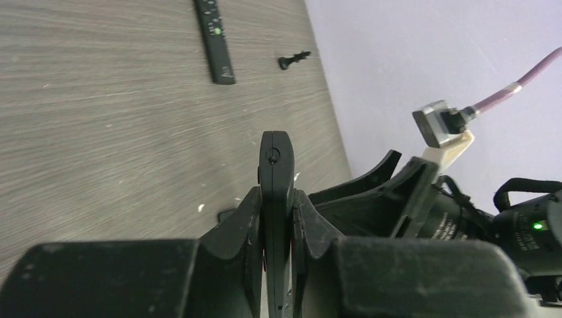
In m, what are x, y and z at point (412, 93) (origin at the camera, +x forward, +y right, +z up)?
(0.686, 0.317, 0.159)

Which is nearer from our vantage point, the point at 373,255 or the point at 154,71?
the point at 373,255

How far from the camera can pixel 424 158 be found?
258 millimetres

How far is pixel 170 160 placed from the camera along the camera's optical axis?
314mm

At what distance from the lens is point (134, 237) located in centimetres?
26.7

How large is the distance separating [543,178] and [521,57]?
0.266 m

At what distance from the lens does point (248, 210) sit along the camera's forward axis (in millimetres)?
108

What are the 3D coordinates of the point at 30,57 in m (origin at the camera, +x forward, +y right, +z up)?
(0.224, -0.198, 0.081)

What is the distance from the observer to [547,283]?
0.255 m

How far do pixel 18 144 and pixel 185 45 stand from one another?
21.4 centimetres

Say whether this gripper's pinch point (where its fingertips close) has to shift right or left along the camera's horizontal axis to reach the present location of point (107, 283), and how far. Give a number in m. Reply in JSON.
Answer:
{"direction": "left", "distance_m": 0.016}

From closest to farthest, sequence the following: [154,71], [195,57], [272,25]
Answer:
[154,71], [195,57], [272,25]

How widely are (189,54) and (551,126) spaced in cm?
71.6

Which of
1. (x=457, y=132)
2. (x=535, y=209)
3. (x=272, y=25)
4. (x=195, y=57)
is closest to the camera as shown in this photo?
(x=535, y=209)

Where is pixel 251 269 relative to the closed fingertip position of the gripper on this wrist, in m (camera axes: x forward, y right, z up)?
(-0.070, -0.005, -0.012)

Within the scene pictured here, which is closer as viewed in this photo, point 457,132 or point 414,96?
point 457,132

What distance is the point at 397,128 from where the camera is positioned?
724mm

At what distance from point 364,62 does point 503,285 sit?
75.1cm

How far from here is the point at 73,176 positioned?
23.4 cm

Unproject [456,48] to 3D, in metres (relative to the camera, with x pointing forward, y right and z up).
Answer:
(0.622, 0.385, 0.245)

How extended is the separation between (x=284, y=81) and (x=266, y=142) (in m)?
0.467

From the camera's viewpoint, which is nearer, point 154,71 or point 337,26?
point 154,71

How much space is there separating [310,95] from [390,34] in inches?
9.55

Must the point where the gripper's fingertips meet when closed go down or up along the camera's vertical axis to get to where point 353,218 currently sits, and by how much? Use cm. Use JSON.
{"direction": "down", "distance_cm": 3.4}

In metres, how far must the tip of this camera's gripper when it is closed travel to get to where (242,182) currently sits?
0.264

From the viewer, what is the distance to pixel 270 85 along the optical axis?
513mm

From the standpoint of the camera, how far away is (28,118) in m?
0.216
